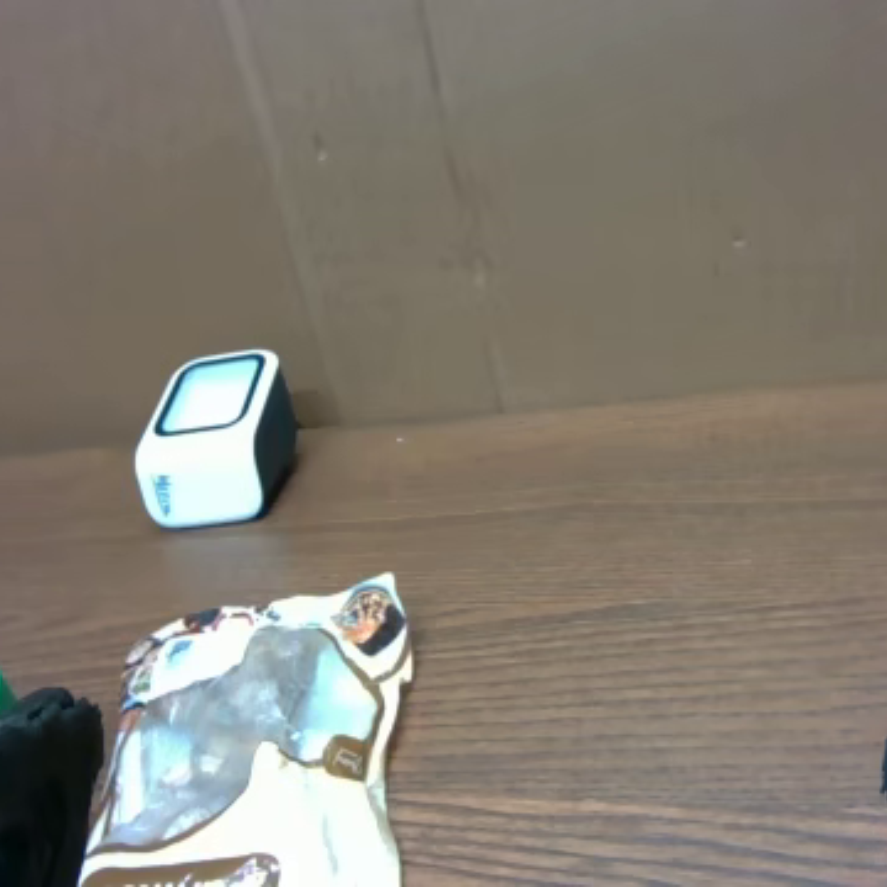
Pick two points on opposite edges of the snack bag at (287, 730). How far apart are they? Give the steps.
Actual span ≈ 12.5 cm
Endpoints: (119, 730), (390, 730)
Apparent span = 390 - 119 = 271 px
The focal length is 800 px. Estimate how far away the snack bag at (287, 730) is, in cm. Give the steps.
Depth = focal length · actual span / apparent span = 800 · 12.5 / 271 = 36.9 cm
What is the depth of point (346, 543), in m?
0.515
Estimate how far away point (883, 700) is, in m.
0.321
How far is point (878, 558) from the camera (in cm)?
40.3
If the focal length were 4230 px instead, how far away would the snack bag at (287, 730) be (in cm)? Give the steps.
Depth = focal length · actual span / apparent span = 4230 · 12.5 / 271 = 195.1 cm
